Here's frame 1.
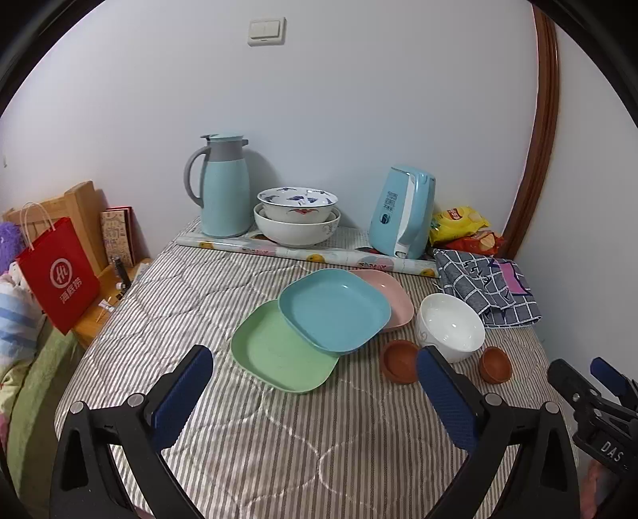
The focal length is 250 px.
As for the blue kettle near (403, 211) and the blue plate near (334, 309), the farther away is the blue kettle.
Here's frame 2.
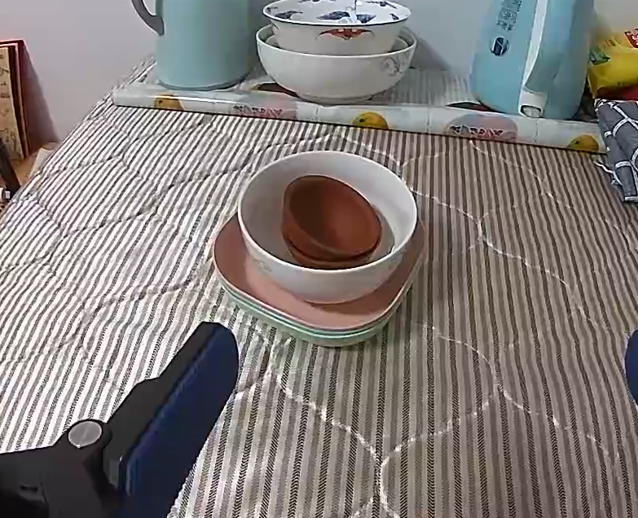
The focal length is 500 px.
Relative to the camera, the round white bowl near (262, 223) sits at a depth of 0.346 m.
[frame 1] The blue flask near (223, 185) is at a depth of 0.486 m.
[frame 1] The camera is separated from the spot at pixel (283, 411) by 0.266 m.
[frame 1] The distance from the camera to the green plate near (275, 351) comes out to 0.333 m.
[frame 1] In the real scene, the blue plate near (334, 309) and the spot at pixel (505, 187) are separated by 0.670 m, point to point.
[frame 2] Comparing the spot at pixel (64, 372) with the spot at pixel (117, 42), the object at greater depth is the spot at pixel (117, 42).
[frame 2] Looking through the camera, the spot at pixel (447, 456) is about 0.286 m away.
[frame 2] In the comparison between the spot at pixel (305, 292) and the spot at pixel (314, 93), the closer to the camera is the spot at pixel (305, 292).
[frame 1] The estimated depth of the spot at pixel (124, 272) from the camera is 0.597 m.
